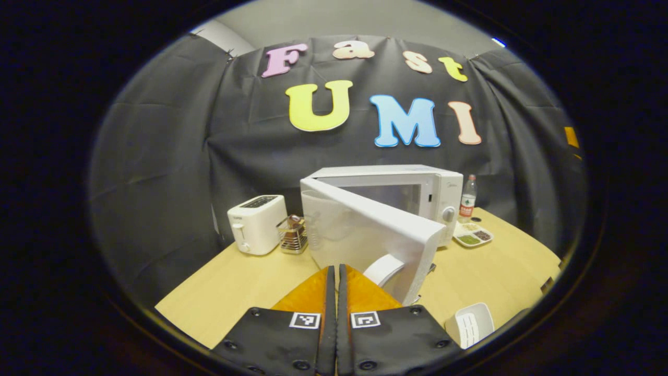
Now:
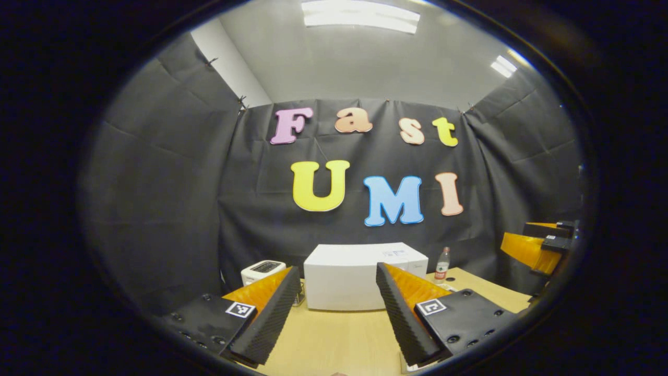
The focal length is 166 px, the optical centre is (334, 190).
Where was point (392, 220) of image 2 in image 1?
[406, 141]
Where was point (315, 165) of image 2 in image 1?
[313, 86]
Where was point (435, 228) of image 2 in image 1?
[453, 158]
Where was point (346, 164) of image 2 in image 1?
[349, 83]
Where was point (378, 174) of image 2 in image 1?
[386, 93]
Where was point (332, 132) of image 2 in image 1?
[330, 59]
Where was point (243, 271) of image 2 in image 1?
[230, 211]
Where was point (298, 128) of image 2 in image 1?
[292, 60]
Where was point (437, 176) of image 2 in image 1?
[450, 103]
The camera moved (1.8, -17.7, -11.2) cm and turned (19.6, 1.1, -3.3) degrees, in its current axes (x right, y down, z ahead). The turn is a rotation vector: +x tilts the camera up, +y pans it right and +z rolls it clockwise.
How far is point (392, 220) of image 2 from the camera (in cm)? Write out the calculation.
In image 1: (406, 141)
Lens distortion: too large to triangulate
Depth ≈ 91.8 cm
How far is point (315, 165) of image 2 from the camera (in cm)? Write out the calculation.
In image 1: (313, 86)
Lens distortion: too large to triangulate
Depth ≈ 100.1 cm
